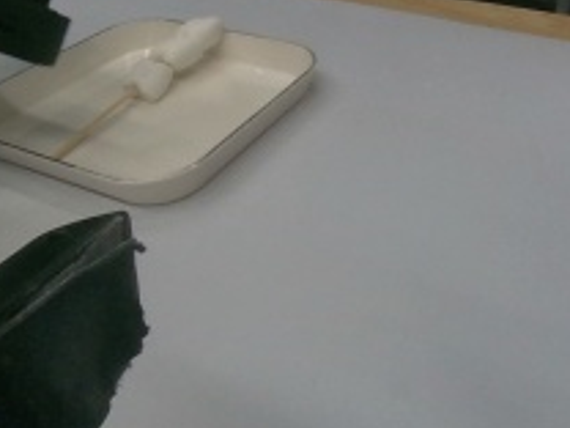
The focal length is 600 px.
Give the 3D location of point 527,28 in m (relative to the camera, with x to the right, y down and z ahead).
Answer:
(0.187, -0.143, 0.436)

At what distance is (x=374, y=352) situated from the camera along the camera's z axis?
0.203 m

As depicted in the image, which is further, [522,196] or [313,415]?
[522,196]

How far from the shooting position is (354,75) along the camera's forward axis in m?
0.359

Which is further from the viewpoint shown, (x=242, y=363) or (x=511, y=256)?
(x=511, y=256)

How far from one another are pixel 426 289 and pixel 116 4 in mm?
376

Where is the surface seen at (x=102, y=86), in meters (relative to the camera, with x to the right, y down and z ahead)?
(-0.107, -0.077, 0.372)

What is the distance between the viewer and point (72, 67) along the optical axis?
1.234 feet

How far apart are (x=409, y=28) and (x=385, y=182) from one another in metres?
0.180

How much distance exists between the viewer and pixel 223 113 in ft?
1.097

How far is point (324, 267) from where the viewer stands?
0.780 ft

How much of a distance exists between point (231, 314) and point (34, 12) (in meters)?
0.147

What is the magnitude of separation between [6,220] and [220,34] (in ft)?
0.568

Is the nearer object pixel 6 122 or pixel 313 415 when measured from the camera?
pixel 313 415

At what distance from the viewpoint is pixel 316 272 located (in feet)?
0.773

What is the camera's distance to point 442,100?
327mm

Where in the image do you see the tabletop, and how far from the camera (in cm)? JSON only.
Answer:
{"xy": [500, 149], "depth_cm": 28.6}

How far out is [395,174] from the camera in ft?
0.915
